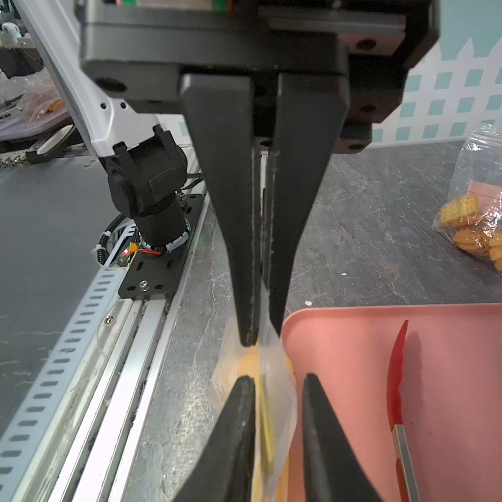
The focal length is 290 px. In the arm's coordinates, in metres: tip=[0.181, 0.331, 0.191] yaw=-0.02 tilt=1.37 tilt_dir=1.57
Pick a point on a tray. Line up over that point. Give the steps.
Tray: at (482, 351)
Where the gripper would land: (282, 409)
Gap right in the picture ≈ 0.180 m
Gap up in the picture ≈ 0.111 m
Picture right, in the arm's axes = (cos(yaw), sin(yaw)) = (cos(-0.02), sin(-0.02)) = (1.000, -0.020)
Picture up, in the arm's axes = (-sin(yaw), cos(yaw)) = (0.020, 1.000)
Move = gap right × picture right + gap up × picture up = 0.180 × (1.000, -0.020) + 0.111 × (0.020, 1.000) = (0.182, 0.107) m
New position = tip + move = (0.181, 0.331) + (0.182, 0.107) = (0.363, 0.438) m
Length of the move = √(0.182² + 0.107²) = 0.211 m
Lined up before moving (within 0.02 m)? 0.211 ≥ 0.02, so no
